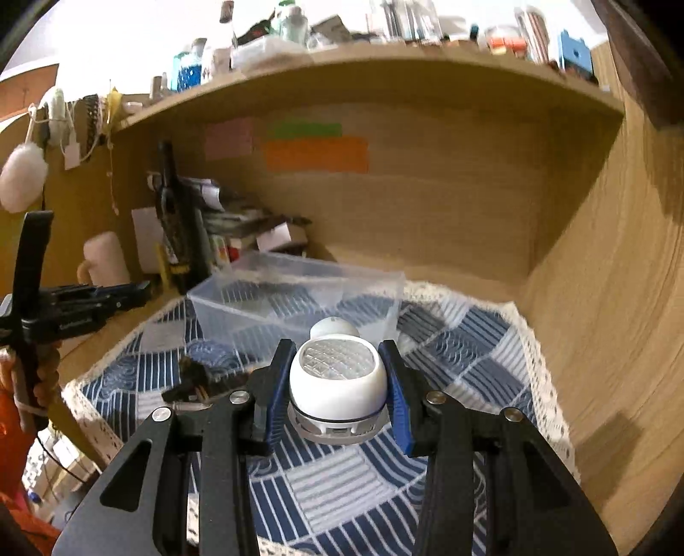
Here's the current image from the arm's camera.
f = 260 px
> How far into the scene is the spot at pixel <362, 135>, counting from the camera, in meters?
0.395 m
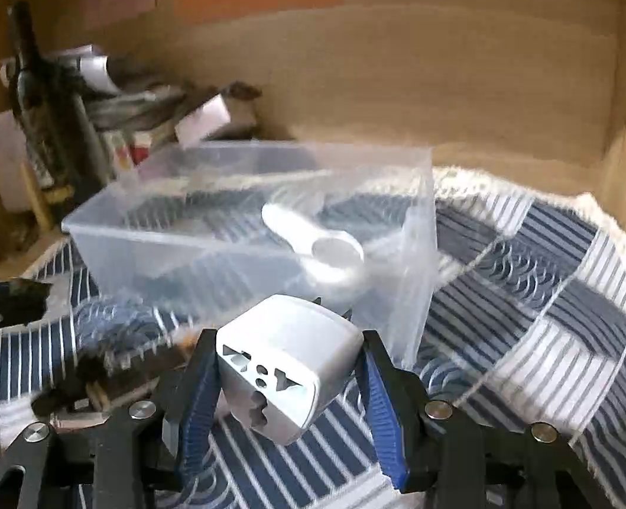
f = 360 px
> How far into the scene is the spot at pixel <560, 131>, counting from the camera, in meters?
0.328 m
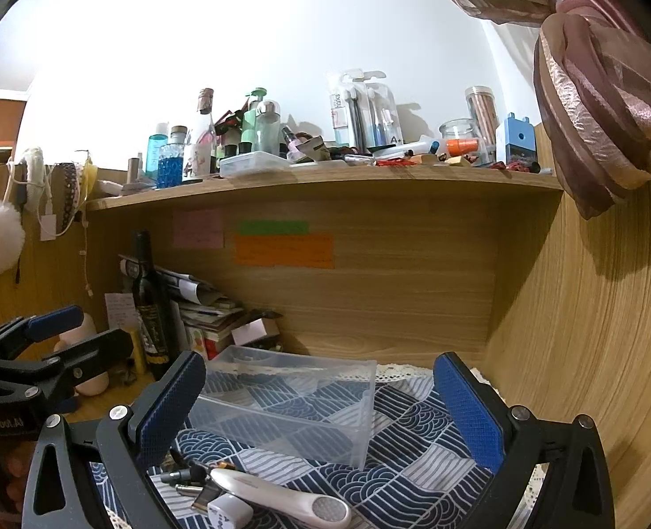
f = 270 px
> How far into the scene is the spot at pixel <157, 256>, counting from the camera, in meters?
0.601 m
